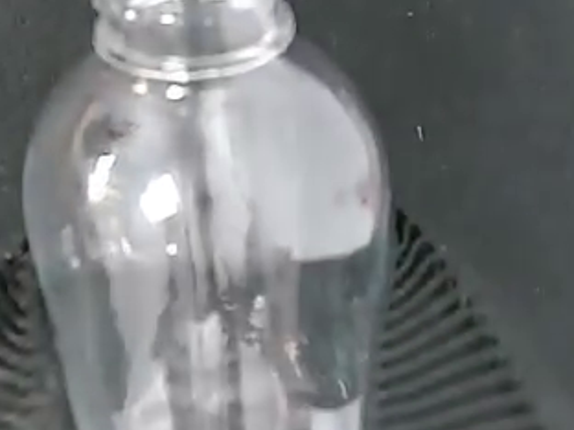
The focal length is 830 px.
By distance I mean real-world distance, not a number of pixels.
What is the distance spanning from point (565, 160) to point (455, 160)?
2.9 cm

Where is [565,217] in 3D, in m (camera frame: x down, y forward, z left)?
(0.000, 0.202, -0.066)

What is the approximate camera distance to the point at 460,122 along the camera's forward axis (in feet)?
0.622

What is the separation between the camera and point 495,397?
93 mm

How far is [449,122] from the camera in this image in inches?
7.44

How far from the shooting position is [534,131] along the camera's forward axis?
0.196 metres

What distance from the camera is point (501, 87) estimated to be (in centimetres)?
19.1

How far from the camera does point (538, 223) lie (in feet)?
0.657

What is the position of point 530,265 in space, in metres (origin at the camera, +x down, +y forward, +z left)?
(0.012, 0.201, -0.057)

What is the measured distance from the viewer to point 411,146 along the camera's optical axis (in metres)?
0.187

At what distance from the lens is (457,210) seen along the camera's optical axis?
0.193m
